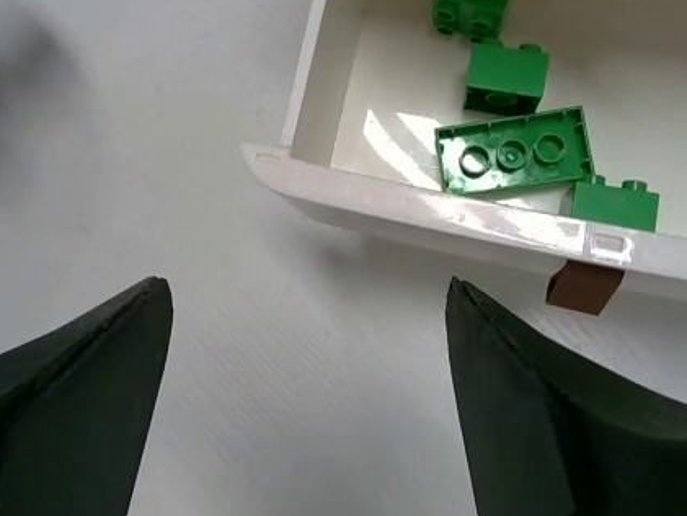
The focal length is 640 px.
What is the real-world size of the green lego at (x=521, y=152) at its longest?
63 millimeters
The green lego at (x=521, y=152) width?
32 millimeters
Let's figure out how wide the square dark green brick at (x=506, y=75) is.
31 millimeters
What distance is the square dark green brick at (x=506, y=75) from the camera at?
262 millimeters
